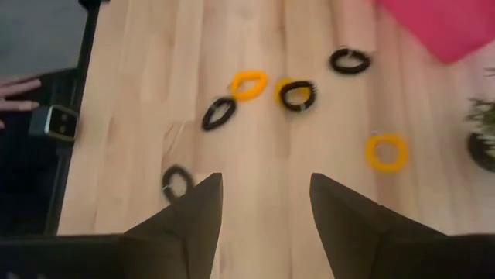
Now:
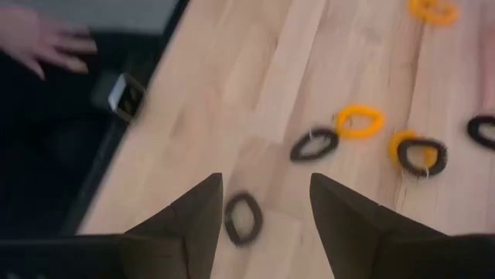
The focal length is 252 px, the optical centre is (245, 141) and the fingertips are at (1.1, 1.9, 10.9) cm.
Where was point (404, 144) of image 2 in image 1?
[283, 91]
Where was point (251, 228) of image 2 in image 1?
[186, 190]
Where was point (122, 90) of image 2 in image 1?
[54, 117]
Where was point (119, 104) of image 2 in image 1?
[52, 128]
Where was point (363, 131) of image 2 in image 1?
[253, 91]
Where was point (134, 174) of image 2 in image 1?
[86, 181]
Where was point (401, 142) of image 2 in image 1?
[282, 90]
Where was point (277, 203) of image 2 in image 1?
[201, 166]
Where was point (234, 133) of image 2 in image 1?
[157, 123]
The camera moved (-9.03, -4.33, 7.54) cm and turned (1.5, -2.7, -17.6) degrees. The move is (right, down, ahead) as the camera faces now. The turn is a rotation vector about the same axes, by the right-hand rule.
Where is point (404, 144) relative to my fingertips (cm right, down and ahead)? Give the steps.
Match in image 1: (283, 91)
Lens distortion: small
With the camera's turn undone = (283, 91) rotated by (-1.5, 2.7, 17.6) degrees = (307, 113)
Disparity in x = 307 - 404 = -97 px
Pixels from centre = 307 - 245 = 62 px
Depth = (focal length * move right - pixels from centre * move ahead) / disparity = (252 * (-9.03) - 62 * 7.54) / (-97) = (-2275.56 - 467.48) / (-97) = -2743.04 / (-97) = 28.3 cm
Right of the camera ≈ 18.0 cm
Down from the camera ≈ 0.4 cm
Offset = (right, down, depth) - fingertips = (18.0, 0.4, 28.3) - (1.1, 1.9, 10.9) = (16.9, -1.5, 17.4) cm
Between the fingers? no
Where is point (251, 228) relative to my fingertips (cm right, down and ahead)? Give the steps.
Match in image 1: (186, 190)
Lens distortion: small
With the camera's turn undone = (186, 190) rotated by (-1.5, 2.7, 17.6) degrees = (185, 178)
Disparity in x = 185 - 251 = -66 px
Pixels from centre = 185 - 245 = -60 px
Depth = (focal length * move right - pixels from centre * move ahead) / disparity = (252 * (-9.03) - (-60) * 7.54) / (-66) = (-2275.56 - (-452.4)) / (-66) = -1823.16 / (-66) = 27.6 cm
Right of the camera = (x - centre x) * depth / focal length = (251 - 245) * 27.6 / 252 = 0.7 cm
Down from the camera = (y - centre y) * depth / focal length = (228 - 141) * 27.6 / 252 = 9.5 cm
Offset = (right, down, depth) - fingertips = (0.7, 9.5, 27.6) - (1.1, 1.9, 10.9) = (-0.4, 7.6, 16.7) cm
Between the fingers? no
